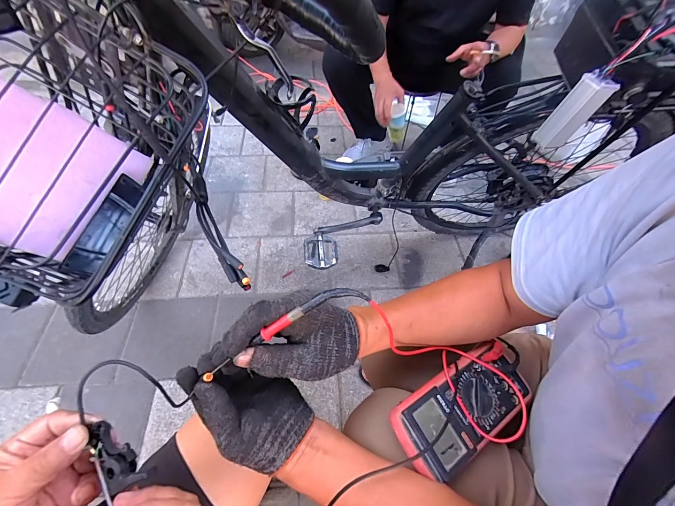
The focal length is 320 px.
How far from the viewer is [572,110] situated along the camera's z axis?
0.508m

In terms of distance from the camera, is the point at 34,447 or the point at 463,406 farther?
the point at 463,406

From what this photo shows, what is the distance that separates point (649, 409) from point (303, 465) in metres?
0.292

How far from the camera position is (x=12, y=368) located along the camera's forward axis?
0.867m

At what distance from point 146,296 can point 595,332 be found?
1123 mm

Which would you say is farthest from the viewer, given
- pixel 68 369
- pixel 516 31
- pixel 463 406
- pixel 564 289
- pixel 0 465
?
pixel 516 31

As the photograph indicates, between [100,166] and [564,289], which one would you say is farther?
[100,166]

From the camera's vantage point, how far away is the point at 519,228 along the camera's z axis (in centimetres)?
38.2

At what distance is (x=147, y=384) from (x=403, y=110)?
1.119 meters

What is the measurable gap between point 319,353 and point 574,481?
0.830 feet

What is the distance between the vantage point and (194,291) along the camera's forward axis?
1033 mm

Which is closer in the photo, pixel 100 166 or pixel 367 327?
pixel 367 327

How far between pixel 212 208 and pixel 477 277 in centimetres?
109.3

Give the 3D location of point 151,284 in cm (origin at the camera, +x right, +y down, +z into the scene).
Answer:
(-61.4, 10.5, 104.0)

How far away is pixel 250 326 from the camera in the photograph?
0.290 meters

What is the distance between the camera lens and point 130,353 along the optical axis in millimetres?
889

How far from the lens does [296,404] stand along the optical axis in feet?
1.155

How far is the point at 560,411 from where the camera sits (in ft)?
1.018

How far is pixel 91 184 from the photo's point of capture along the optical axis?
43.9 centimetres

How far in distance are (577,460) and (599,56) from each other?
0.622m

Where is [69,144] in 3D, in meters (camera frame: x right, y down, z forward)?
(-0.358, -0.145, 0.422)

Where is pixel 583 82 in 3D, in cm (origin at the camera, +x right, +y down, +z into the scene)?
(37.7, -26.1, 48.4)

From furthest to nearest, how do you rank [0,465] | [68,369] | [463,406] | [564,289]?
[68,369]
[463,406]
[564,289]
[0,465]
